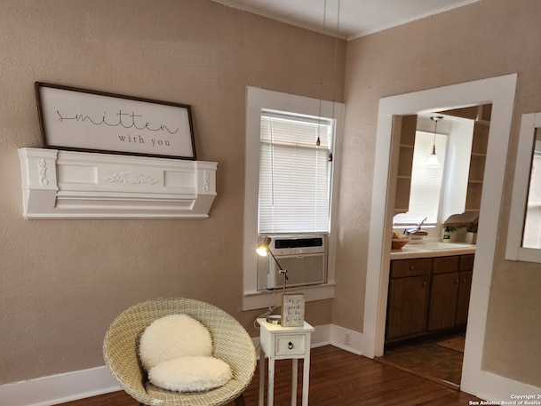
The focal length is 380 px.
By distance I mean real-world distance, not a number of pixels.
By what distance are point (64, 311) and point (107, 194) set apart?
763 mm

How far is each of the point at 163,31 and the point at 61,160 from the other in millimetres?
1066

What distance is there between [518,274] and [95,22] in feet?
9.89

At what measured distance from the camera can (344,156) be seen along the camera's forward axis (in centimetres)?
334

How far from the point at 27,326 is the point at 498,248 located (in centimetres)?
292

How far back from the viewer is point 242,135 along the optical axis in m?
2.85

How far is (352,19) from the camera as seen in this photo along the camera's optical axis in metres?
2.91

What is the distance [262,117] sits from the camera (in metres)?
3.00

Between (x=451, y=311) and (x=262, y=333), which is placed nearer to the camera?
(x=262, y=333)

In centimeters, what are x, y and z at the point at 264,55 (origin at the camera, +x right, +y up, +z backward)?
(-5, 113, -290)

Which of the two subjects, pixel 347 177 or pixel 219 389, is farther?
pixel 347 177

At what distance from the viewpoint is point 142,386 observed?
5.82ft

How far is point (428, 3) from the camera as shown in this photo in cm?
259

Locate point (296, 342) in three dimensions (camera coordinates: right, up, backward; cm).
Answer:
(14, -77, -209)

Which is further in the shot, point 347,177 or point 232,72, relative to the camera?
point 347,177

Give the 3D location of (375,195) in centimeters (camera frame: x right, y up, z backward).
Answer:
(85, 7, -309)

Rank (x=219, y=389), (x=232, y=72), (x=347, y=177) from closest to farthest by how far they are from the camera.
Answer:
(x=219, y=389)
(x=232, y=72)
(x=347, y=177)

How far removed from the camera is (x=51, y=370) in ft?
7.46

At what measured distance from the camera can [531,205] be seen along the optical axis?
2.36 m

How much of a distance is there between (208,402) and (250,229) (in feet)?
4.64

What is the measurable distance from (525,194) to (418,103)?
96 cm

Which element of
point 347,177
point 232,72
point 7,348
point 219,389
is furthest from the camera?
point 347,177

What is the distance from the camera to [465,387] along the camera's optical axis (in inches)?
103
